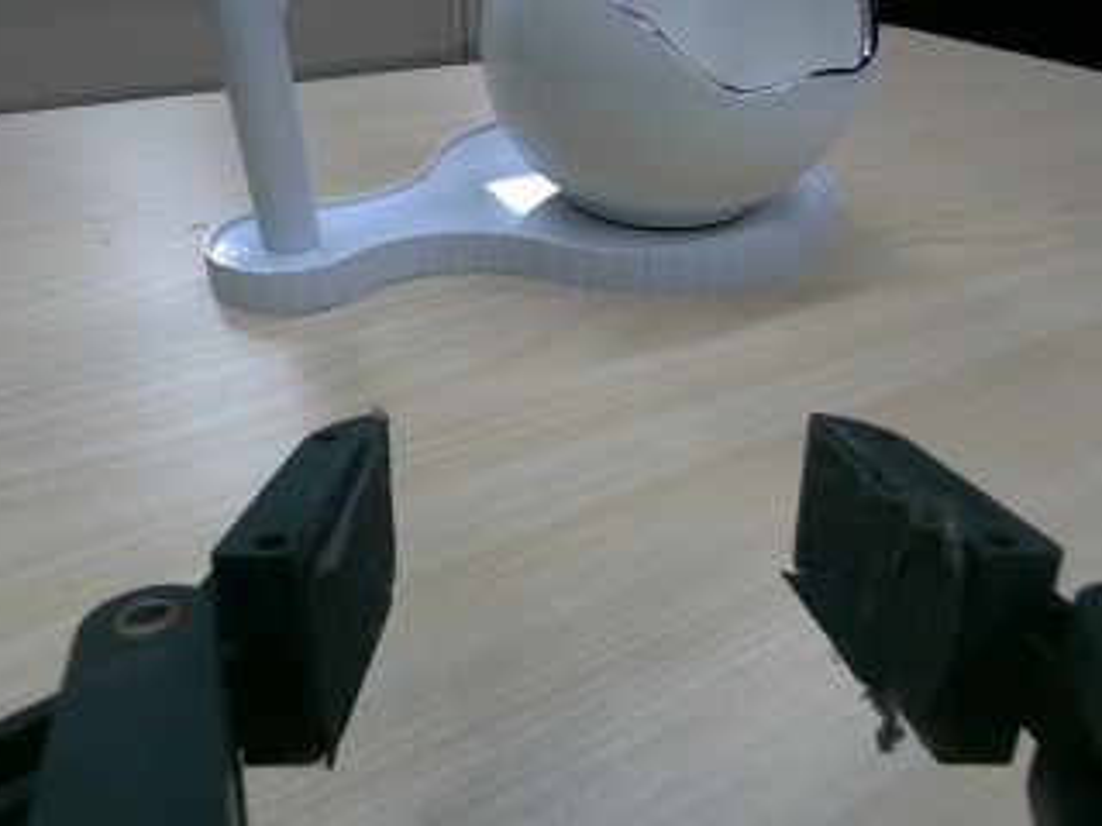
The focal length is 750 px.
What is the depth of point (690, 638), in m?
0.14
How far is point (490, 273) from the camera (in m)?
0.26
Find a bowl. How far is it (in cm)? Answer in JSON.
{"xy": [669, 104], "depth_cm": 21.4}
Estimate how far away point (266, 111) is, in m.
0.22
